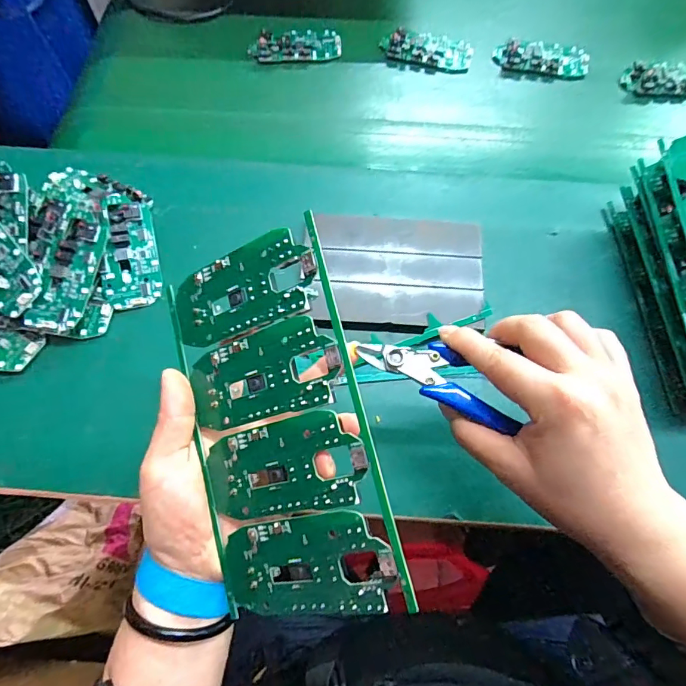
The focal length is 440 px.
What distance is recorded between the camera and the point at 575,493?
20.6cm

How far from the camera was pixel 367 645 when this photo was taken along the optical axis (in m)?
0.376

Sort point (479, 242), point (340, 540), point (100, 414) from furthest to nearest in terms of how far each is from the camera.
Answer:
point (479, 242)
point (100, 414)
point (340, 540)

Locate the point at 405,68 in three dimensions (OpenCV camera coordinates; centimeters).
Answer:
(6.6, -29.1, 46.8)

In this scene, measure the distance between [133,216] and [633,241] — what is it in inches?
16.44

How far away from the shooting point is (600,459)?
20.0 centimetres

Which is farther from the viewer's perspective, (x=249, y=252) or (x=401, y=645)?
(x=401, y=645)

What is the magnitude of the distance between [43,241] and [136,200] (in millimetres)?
77

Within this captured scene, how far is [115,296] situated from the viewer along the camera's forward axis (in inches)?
13.84

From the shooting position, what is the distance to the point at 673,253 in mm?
329

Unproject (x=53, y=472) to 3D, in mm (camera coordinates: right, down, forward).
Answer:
(-205, 92, 313)

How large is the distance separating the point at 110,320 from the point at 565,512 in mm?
337

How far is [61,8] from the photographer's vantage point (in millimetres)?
620

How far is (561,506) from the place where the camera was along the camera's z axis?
21.2 centimetres

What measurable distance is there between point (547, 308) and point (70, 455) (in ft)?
1.270

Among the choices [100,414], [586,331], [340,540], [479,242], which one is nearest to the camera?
[340,540]

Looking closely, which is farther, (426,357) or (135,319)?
(135,319)

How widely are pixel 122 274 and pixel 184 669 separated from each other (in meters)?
0.275

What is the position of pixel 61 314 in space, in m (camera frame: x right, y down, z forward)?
(-0.212, -0.021, 0.332)

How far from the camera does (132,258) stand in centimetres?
36.1

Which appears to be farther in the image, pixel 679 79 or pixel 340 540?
pixel 679 79

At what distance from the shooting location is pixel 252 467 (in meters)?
0.234

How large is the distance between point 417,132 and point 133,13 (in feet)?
1.149
